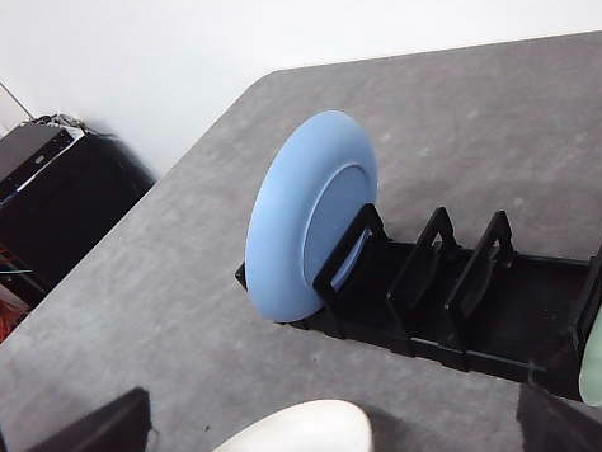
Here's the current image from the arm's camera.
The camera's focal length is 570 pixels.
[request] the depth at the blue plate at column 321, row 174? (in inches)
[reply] ~18.1 in
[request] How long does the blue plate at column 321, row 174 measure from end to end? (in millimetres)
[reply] ~183 mm
